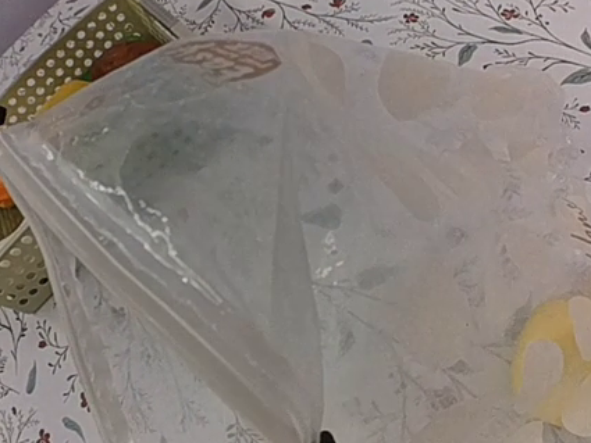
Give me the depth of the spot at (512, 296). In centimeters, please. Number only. 26.1
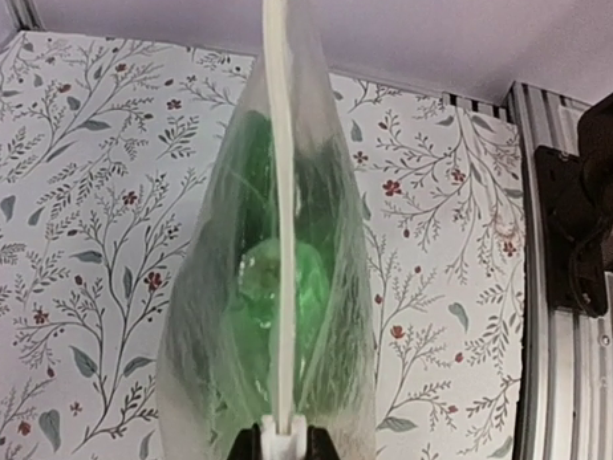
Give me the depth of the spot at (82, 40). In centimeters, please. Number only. 52.4
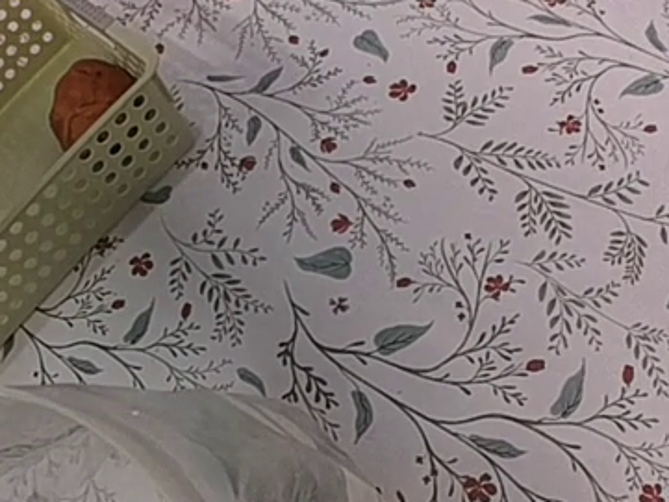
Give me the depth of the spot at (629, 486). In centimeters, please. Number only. 27.9
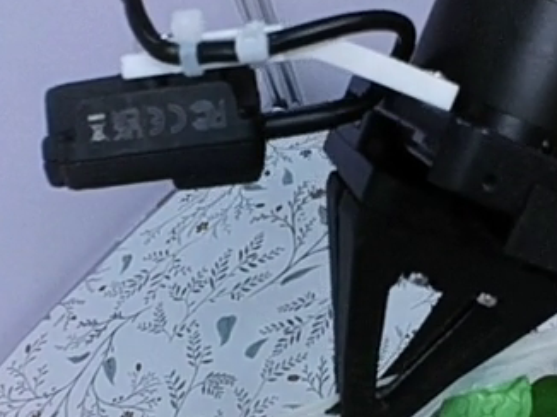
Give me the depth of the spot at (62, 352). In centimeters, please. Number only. 54.6
